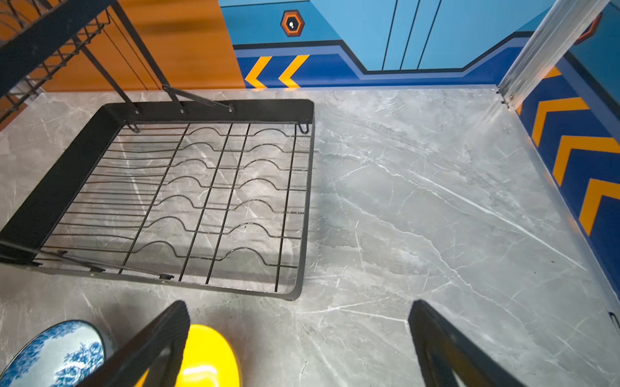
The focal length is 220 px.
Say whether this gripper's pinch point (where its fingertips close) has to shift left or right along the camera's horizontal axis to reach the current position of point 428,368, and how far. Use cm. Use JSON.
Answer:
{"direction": "right", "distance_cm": 4.9}

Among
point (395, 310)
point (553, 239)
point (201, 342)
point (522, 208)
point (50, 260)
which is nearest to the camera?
point (201, 342)

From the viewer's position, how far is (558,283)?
0.264 meters

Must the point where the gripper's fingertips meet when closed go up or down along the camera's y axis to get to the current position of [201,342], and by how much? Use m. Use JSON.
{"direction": "down", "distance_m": 0.106}

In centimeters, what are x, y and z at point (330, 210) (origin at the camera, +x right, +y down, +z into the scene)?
(4.3, 3.4, 33.9)

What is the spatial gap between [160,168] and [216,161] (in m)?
0.110

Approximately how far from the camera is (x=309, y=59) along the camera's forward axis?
47.3 cm

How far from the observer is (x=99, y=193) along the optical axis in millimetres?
394

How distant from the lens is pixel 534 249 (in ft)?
0.935

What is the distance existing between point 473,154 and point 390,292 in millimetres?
267

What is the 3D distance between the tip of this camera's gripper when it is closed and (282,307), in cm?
20.9

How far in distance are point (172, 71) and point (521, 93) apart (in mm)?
774

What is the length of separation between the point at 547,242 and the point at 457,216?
0.107 metres

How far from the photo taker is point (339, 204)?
34.3 centimetres

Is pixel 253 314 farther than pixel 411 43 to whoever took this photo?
No

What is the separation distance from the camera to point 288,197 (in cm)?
34.5

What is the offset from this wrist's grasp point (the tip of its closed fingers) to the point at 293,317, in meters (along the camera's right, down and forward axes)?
(-0.010, 0.103, 0.178)

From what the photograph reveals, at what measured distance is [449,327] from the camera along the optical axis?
7.6 centimetres

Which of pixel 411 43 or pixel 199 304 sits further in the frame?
pixel 411 43

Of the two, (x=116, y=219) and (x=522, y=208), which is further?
(x=116, y=219)

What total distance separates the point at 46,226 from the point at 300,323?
1.350 feet

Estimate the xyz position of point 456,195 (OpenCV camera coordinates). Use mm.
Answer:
(236, 12, 332)

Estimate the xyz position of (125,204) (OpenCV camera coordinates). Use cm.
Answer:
(-30.7, 2.9, 37.7)

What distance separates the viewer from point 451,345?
0.235ft

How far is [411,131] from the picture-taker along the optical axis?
1.321ft

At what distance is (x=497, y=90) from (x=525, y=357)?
443mm

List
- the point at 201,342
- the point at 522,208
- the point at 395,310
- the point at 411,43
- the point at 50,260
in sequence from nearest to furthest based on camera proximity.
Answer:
the point at 201,342 → the point at 395,310 → the point at 522,208 → the point at 50,260 → the point at 411,43
